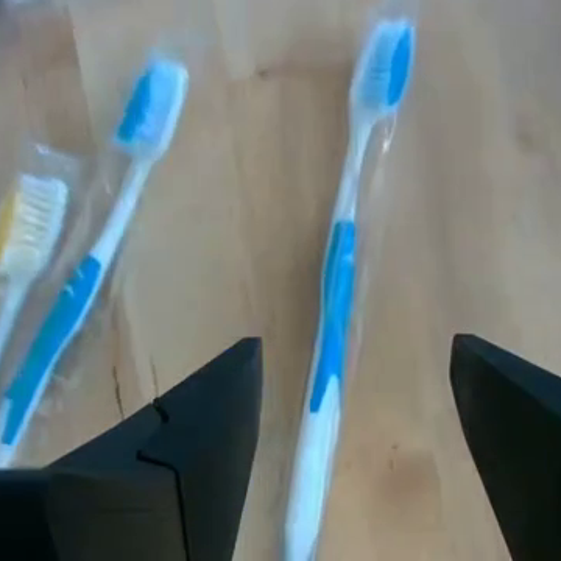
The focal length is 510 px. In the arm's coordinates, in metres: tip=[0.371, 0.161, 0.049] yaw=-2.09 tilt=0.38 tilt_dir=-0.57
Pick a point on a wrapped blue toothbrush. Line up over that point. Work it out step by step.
Wrapped blue toothbrush: at (338, 304)
Where the gripper would land: (350, 339)
Gap right in the picture: about -0.004 m
Gap up in the picture: about 0.011 m
Picture right, in the arm's axes = (cos(yaw), sin(yaw)) = (cos(-2.09), sin(-2.09)) = (-0.496, -0.868)
Picture up, in the arm's axes = (-sin(yaw), cos(yaw)) = (0.868, -0.496)
Move = gap right * picture right + gap up * picture up = -0.004 * (-0.496, -0.868) + 0.011 * (0.868, -0.496) = (0.012, -0.002) m
Goal = tip + move = (0.371, 0.161) + (0.012, -0.002) = (0.383, 0.159) m
Distance to move = sqrt(0.012^2 + (-0.002)^2) = 0.012 m
Lined up before the move (within 0.02 m)? 0.012 < 0.02, so yes
